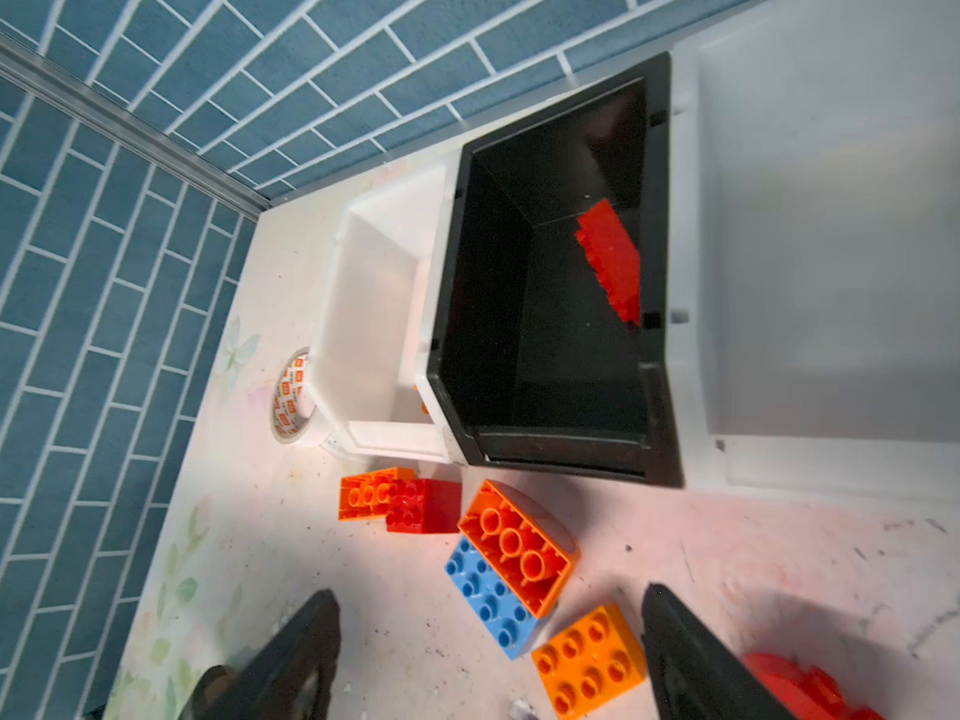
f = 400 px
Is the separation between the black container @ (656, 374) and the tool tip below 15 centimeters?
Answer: Yes.
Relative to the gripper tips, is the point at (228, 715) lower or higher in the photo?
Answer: Lower.
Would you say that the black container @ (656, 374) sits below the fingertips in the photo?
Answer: No.
